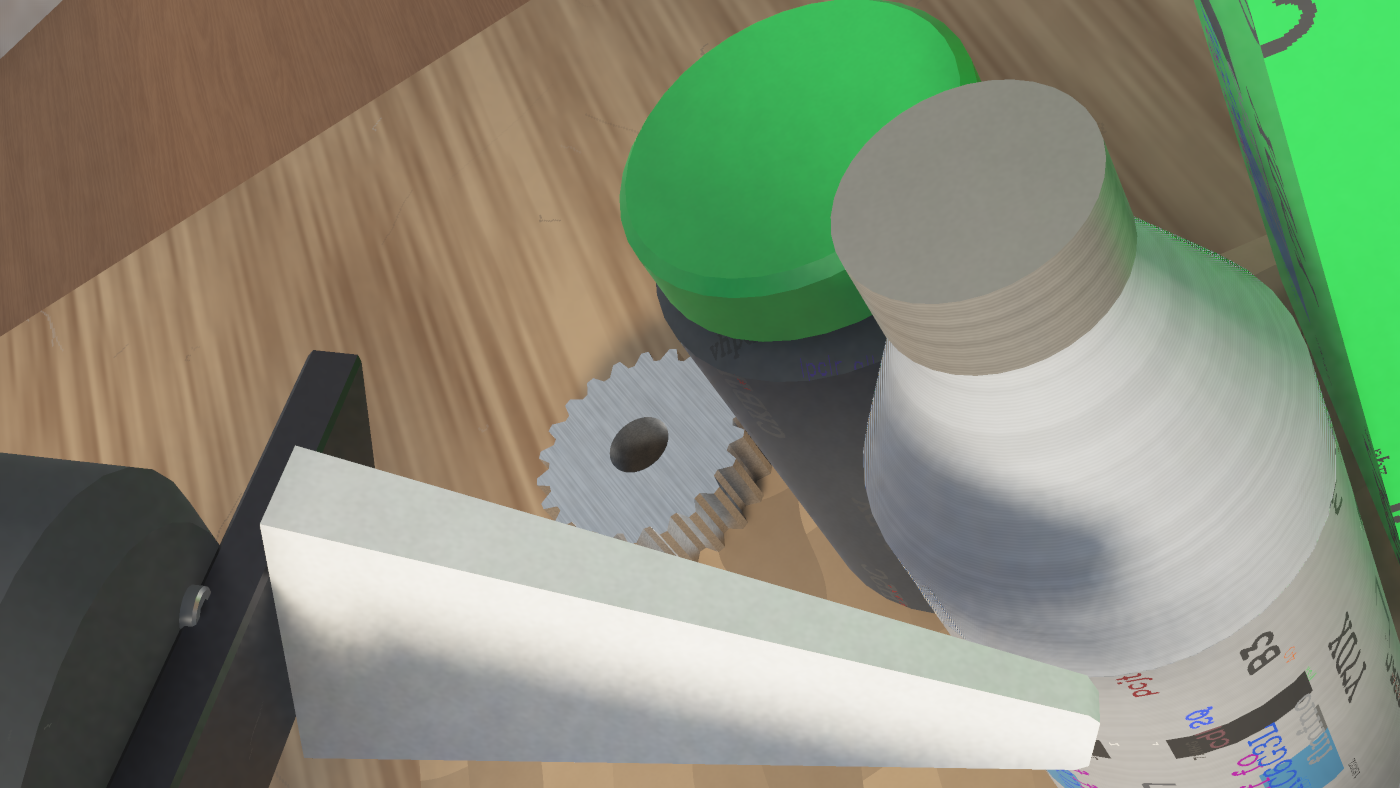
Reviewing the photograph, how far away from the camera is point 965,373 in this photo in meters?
0.192

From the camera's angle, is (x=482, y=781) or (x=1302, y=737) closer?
(x=1302, y=737)

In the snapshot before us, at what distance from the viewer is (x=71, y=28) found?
2.463m

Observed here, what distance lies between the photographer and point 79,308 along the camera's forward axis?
511 mm

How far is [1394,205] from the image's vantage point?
0.218 metres

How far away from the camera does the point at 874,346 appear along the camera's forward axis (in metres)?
0.266

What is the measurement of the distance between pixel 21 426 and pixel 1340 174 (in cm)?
38.2

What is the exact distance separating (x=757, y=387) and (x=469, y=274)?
18.5 centimetres

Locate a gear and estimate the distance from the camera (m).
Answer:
(632, 439), 0.378 m

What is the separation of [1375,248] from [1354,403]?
0.146 ft

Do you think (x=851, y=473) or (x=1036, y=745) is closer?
(x=1036, y=745)

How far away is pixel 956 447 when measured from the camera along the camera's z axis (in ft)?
0.662

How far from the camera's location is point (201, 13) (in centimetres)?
233.5

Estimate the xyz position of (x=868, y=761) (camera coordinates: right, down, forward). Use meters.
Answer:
(0.017, 0.036, 0.179)

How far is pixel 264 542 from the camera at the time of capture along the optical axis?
0.169 metres

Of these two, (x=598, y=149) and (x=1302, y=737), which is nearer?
(x=1302, y=737)

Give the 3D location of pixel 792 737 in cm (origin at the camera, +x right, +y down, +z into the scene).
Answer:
(0.9, 3.4, 17.8)

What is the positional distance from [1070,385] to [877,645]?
0.131 feet
